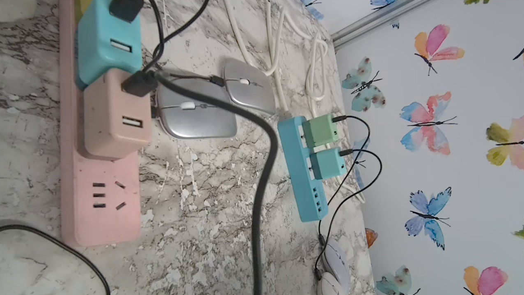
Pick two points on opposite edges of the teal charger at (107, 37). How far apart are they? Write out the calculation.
True span ≈ 3.7 cm
Edge pixels: (77, 39), (141, 36)
Span in pixels = √((141 - 77)² + (39 - 36)²) = 64 px
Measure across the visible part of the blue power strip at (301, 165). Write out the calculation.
True span ≈ 15.6 cm
Edge pixels: (290, 119), (316, 220)
Span in pixels = √((316 - 290)² + (220 - 119)²) = 104 px
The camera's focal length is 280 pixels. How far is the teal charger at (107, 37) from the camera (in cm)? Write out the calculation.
Distance = focal length · true span / span in pixels = 280 · 3.7 / 64 = 16.2 cm
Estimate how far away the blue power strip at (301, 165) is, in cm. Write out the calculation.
Distance = focal length · true span / span in pixels = 280 · 15.6 / 104 = 42.0 cm
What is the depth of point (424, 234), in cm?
70.9
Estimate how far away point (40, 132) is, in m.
0.184
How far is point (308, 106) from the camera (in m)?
0.566
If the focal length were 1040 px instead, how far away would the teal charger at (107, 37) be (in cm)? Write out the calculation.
Distance = focal length · true span / span in pixels = 1040 · 3.7 / 64 = 60.1 cm
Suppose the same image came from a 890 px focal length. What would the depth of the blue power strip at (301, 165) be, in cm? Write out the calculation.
Distance = focal length · true span / span in pixels = 890 · 15.6 / 104 = 133.5 cm
